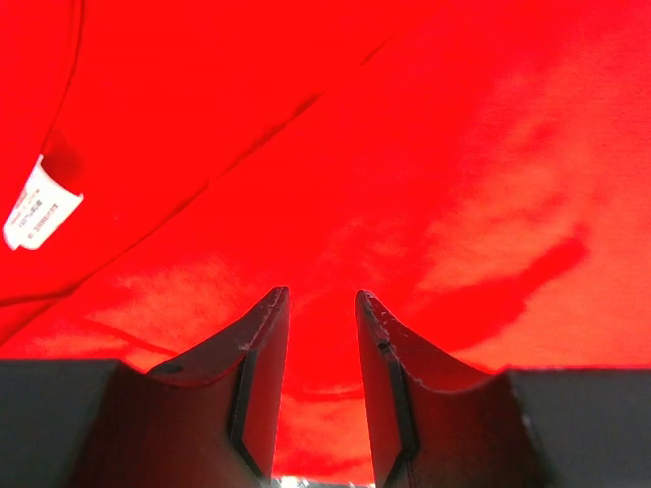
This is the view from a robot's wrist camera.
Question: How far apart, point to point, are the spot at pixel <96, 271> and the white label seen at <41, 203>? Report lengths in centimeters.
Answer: 3.4 cm

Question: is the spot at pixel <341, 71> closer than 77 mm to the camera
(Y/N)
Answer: N

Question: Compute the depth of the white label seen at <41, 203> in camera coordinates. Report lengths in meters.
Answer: 0.149 m

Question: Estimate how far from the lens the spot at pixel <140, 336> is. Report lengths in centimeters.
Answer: 18.4 cm

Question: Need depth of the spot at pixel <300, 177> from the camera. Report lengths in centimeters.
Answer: 17.1 cm

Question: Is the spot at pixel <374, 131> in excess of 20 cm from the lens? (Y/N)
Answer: N

